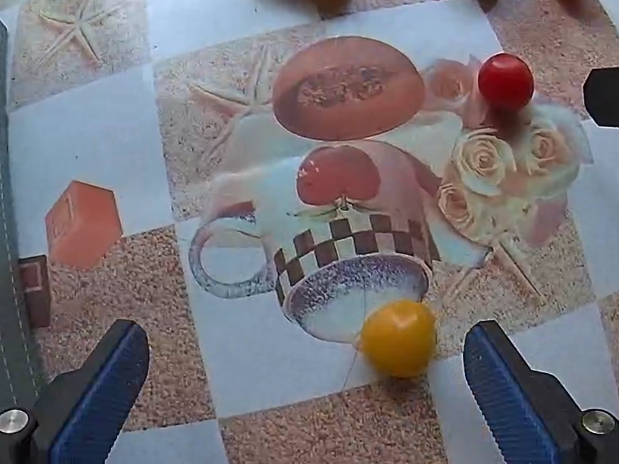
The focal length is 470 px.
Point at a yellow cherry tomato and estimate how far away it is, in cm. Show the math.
Position in the image: (399, 332)
Edges: (382, 372), (417, 302)
Apparent span = √((417 - 382)² + (372 - 302)²) = 78 px
Actual span ≈ 2.2 cm
Distance = focal length · actual span / apparent span = 470 · 2.2 / 78 = 13.3 cm
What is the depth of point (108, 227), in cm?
14.7
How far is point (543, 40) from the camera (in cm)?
16.3
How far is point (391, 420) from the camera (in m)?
0.128
